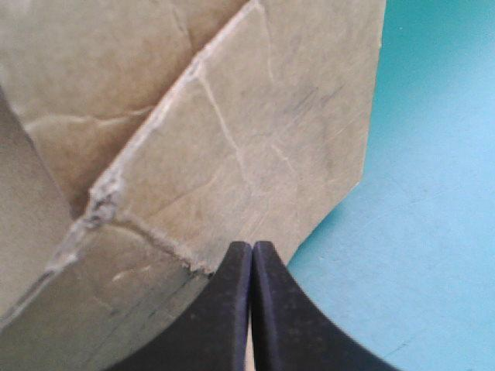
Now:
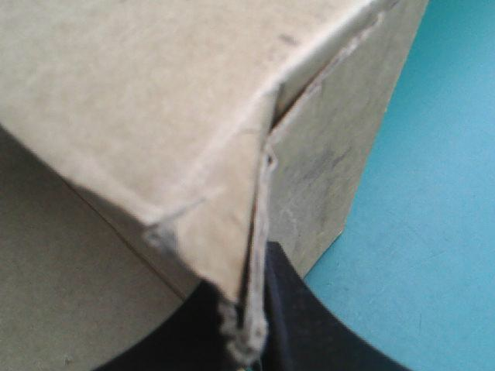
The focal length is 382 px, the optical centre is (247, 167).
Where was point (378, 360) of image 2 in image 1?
on the gripper
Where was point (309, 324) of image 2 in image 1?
on the gripper
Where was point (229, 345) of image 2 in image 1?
on the gripper
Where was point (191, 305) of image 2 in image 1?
on the gripper
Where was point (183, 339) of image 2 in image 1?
on the gripper
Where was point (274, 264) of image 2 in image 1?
on the gripper
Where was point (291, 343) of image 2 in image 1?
on the gripper
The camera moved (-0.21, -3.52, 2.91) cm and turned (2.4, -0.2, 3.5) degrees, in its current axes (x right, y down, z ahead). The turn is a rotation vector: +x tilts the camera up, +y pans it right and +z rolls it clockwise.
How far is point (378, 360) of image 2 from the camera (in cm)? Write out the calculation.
Same point in image 1: it moves with the camera, so can't triangulate
Estimated depth ≈ 6.3 cm
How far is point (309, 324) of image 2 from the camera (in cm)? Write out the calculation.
Same point in image 1: it moves with the camera, so can't triangulate
Estimated depth ≈ 7.5 cm
